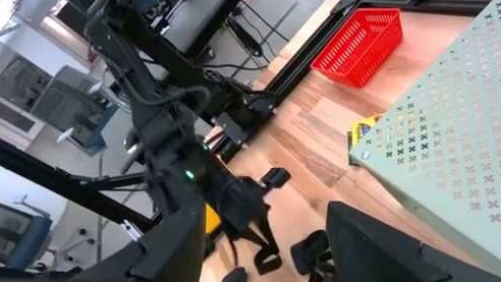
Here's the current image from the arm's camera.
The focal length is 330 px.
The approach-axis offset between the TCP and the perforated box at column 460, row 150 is 7.1 in.
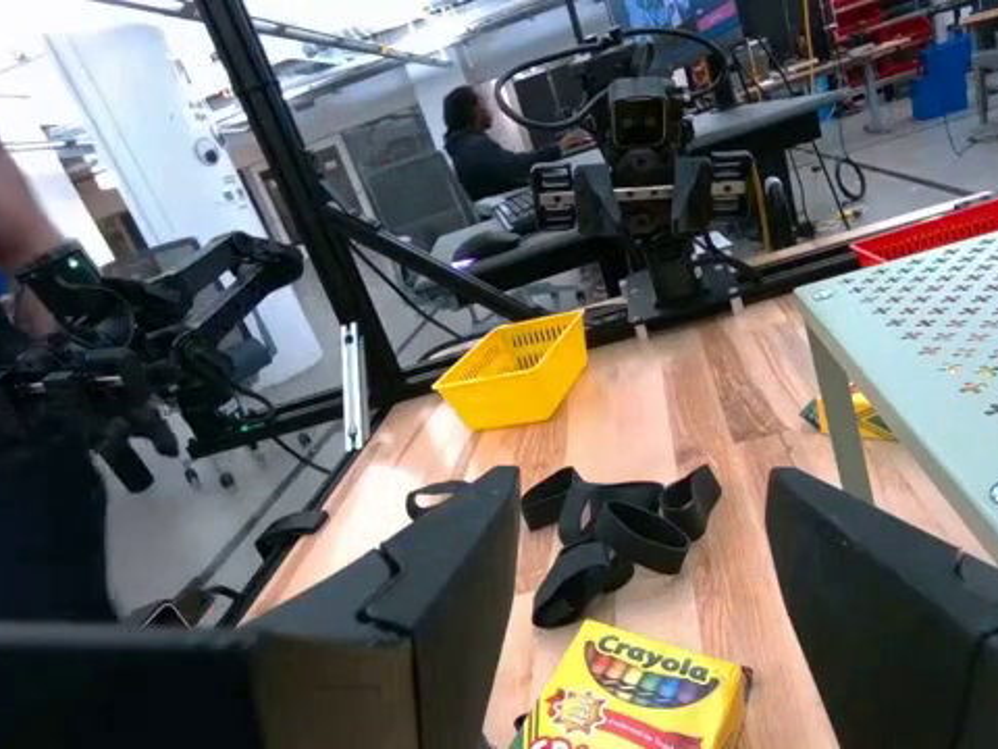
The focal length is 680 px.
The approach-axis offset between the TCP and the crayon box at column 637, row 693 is 4.3 in.
